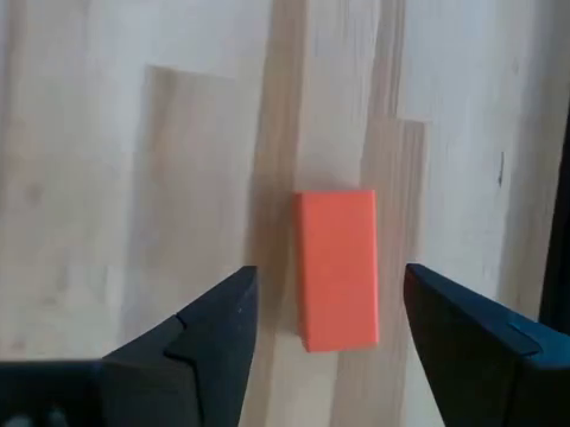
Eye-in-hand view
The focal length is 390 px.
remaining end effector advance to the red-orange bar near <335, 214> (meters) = 0.039
